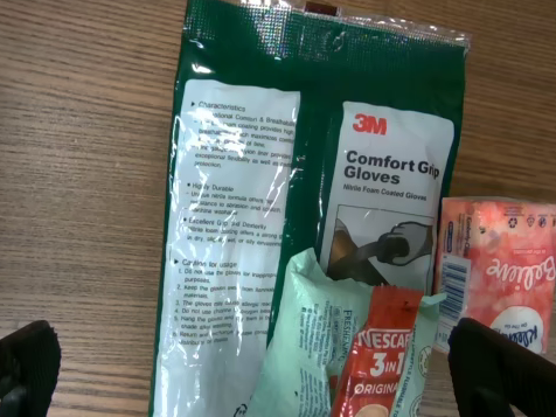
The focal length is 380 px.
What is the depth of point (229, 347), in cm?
17.0
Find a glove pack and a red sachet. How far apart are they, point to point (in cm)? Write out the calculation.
Glove pack: pixel (268, 172), depth ≈ 16.7 cm
Red sachet: pixel (379, 359), depth ≈ 13.1 cm
Gap in the image plane ≈ 7.8 cm
Depth gap = 16.7 - 13.1 = 3.6 cm
Straight-line distance = √(gap in the image plane² + depth gap²) = √(7.8² + 3.6²) = 8.6 cm
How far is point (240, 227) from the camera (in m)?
0.17
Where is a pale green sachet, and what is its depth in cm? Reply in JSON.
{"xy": [304, 335], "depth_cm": 14.0}
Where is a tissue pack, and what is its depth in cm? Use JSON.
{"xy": [500, 271], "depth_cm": 16.7}
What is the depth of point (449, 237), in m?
0.17
